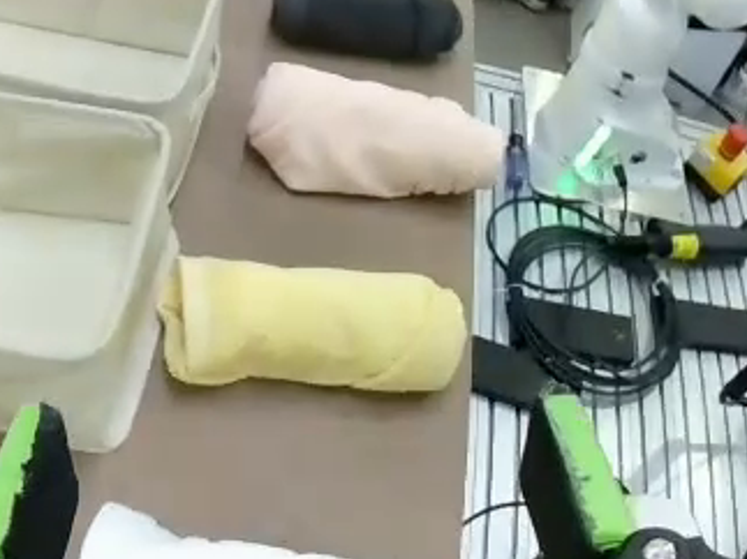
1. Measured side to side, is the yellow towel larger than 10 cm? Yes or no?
no
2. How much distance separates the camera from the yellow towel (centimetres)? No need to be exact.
61
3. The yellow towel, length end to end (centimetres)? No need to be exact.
23
